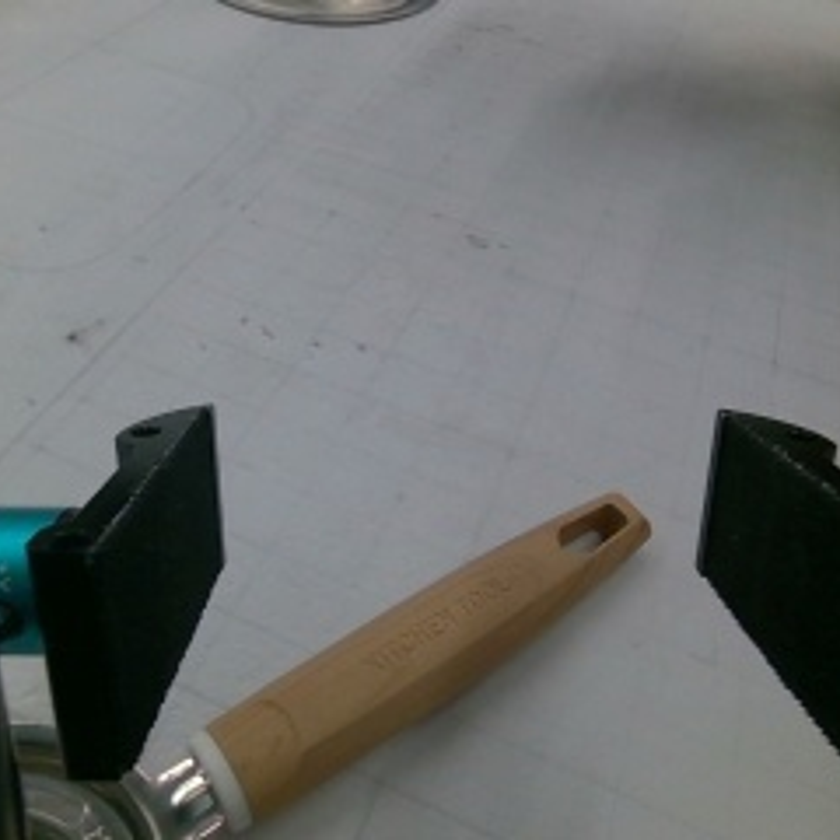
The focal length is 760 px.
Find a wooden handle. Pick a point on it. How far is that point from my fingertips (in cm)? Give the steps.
Where the fingertips would meet: pixel (453, 470), depth ≈ 11.4 cm
Wooden handle: pixel (432, 645), depth ≈ 16.4 cm
Forward = object depth - fingertip depth = 16.4 - 11.4 = 5.0 cm
Right of the fingertips ≈ 0.0 cm
Down from the fingertips ≈ 4.1 cm
Total distance = √(forward² + right² + down²) = √(5.0² + 0.0² + 4.1²) = 6.5 cm
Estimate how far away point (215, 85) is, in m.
0.35
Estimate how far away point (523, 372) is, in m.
0.24
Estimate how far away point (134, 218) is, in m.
0.28
